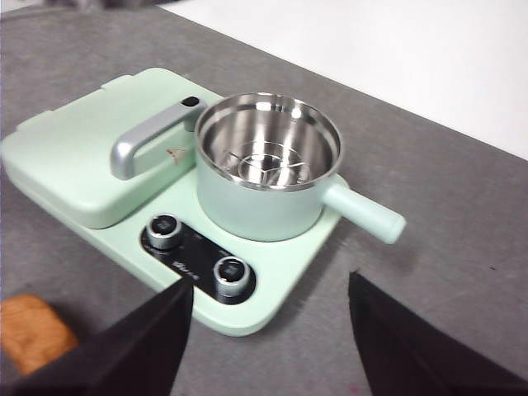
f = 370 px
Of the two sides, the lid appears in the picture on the left.
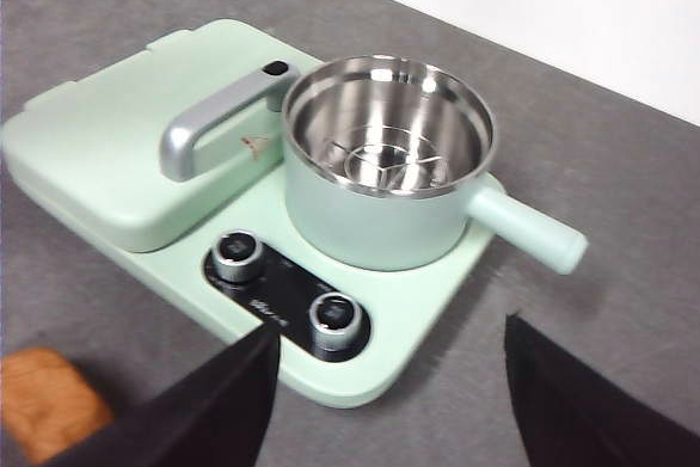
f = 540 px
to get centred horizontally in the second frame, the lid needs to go right.
